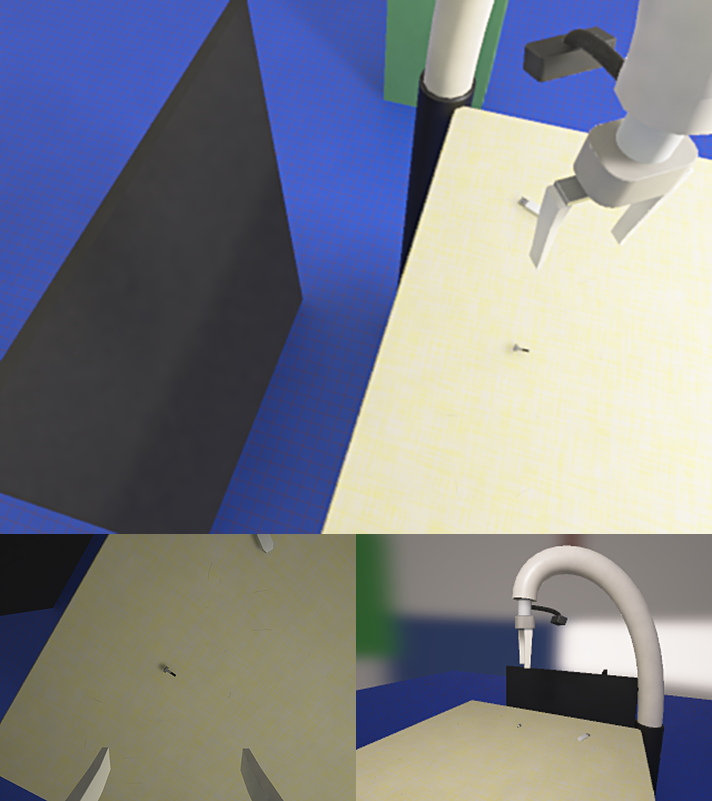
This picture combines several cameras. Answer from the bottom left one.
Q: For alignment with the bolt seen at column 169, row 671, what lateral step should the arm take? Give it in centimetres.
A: left by 1.1 centimetres
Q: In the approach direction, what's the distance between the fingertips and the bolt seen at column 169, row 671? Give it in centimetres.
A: 20.7 centimetres
